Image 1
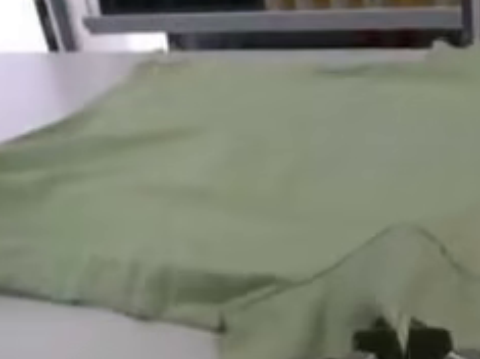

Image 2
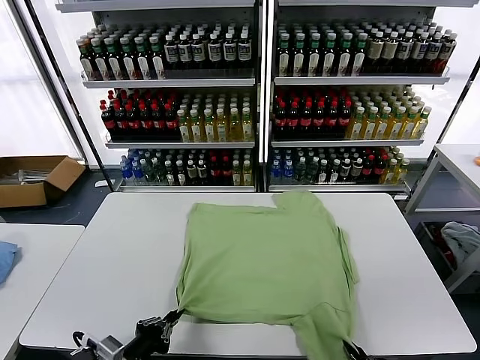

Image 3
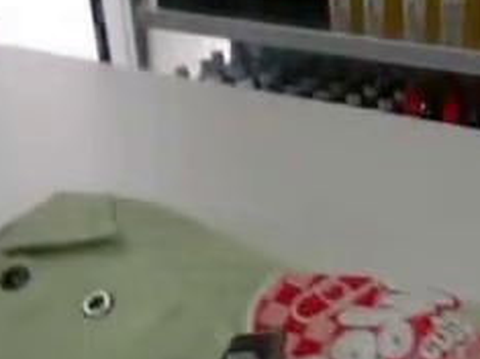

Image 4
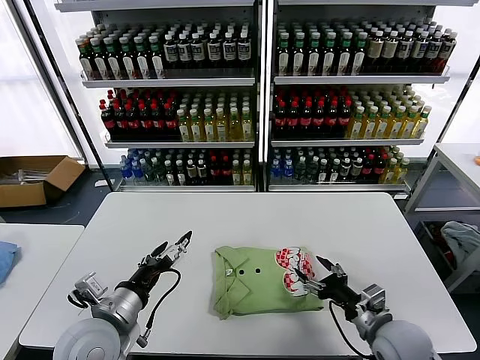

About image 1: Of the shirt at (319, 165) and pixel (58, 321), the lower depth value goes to pixel (58, 321).
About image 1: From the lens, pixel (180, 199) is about 51 cm away.
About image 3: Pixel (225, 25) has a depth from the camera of 137 cm.
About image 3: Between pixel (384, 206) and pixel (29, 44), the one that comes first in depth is pixel (384, 206).
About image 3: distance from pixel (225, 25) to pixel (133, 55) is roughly 116 cm
